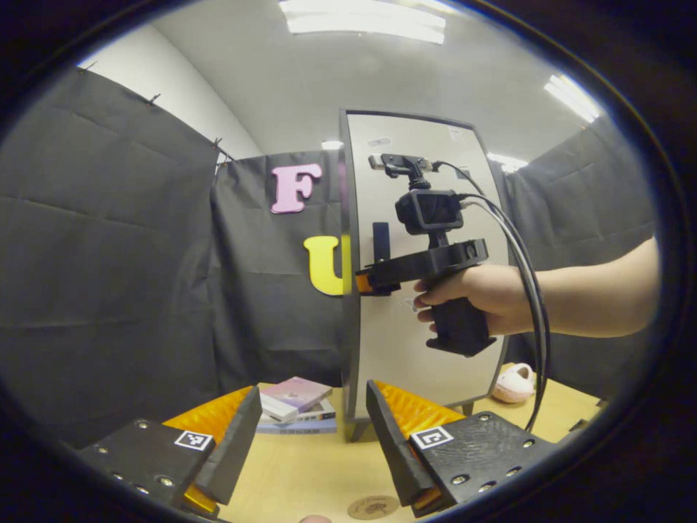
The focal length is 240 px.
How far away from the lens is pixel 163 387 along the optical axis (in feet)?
2.029

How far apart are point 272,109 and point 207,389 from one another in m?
3.209

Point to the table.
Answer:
(308, 472)

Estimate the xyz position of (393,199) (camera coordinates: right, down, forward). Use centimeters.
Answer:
(10.1, -15.2, 48.5)

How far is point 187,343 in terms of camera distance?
81.2 centimetres

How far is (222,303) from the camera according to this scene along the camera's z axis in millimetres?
1044

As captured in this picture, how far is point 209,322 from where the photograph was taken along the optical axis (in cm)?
97.2

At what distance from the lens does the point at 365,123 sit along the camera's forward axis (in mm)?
510

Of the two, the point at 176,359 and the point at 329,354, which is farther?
the point at 329,354

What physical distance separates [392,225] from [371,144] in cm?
24.1

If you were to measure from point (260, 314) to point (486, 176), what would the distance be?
1.130 metres

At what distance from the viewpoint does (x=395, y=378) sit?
45.0 cm

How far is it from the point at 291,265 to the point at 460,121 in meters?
1.036

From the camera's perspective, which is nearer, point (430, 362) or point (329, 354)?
point (430, 362)

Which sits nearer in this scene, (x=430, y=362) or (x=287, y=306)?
(x=430, y=362)

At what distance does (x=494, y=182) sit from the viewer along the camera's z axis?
0.501 m

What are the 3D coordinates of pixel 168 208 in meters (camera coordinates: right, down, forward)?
(-0.835, -0.299, 0.826)

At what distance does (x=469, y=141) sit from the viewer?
0.528 metres
